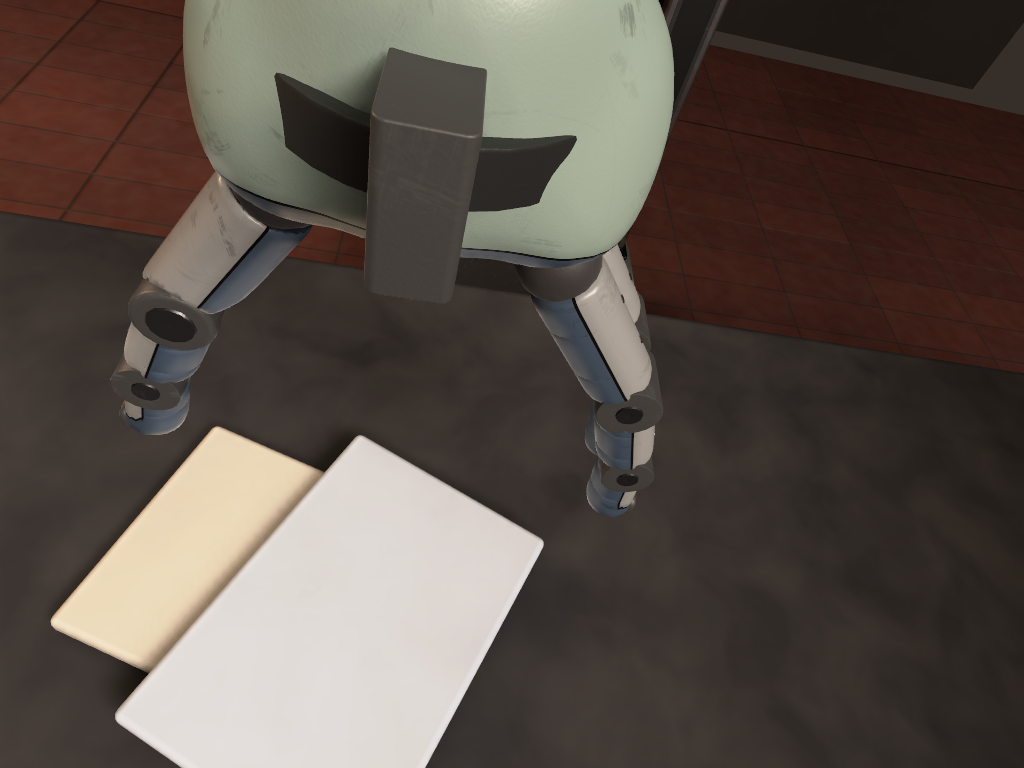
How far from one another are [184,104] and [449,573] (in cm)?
182.5

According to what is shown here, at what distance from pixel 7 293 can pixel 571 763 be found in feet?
1.14

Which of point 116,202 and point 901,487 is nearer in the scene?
point 901,487

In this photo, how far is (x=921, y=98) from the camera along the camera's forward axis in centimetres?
273.0

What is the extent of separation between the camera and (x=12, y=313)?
1.078 feet

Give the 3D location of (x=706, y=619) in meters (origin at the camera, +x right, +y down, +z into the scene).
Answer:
(0.089, 0.107, 0.303)

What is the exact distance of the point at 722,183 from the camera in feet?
6.55

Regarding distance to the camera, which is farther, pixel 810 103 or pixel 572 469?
pixel 810 103

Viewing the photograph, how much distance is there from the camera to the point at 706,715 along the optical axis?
0.906 feet

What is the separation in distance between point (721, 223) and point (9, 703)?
1886mm

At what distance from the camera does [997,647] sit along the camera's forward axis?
32.4 cm

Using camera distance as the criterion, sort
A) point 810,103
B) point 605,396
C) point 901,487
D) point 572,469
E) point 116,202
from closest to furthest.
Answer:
1. point 605,396
2. point 572,469
3. point 901,487
4. point 116,202
5. point 810,103

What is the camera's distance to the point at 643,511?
0.33 metres

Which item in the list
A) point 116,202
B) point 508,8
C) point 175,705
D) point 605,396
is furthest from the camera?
point 116,202

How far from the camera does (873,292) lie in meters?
1.80

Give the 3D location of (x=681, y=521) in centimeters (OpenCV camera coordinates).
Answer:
(8.5, 6.9, 33.3)

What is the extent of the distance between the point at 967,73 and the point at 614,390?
3.58 metres

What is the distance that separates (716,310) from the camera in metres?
1.62

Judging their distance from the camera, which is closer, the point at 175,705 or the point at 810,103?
the point at 175,705

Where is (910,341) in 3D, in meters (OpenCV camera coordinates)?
(1.023, -0.109, 1.702)

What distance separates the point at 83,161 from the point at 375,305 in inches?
58.91

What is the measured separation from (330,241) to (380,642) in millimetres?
1362

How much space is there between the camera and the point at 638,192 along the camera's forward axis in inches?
4.93
